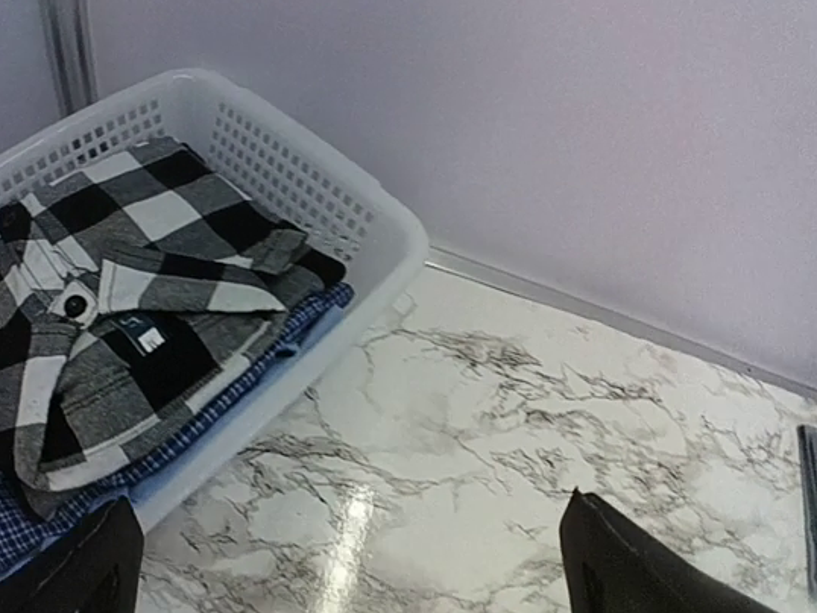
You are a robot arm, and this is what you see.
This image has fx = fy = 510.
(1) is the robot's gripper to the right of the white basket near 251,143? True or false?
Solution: true
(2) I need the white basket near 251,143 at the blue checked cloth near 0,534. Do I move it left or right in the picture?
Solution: left
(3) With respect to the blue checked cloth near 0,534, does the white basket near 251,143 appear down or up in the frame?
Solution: up
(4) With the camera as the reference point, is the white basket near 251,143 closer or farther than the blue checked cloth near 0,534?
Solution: farther
